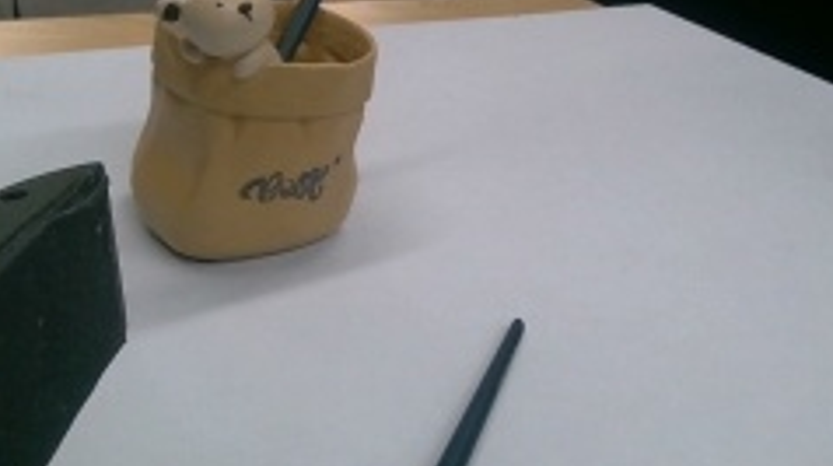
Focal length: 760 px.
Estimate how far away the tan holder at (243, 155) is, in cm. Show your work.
Actual size ≈ 7.5 cm
Opposite edges: (141, 134), (355, 134)
Apparent size = 355 − 141 = 214 px
Distance from the camera = focal length × actual size ÷ apparent size = 760 × 7.5 ÷ 214 = 26.6 cm
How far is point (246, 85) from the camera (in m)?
0.241
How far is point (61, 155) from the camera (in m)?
0.312
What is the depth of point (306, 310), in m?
0.262
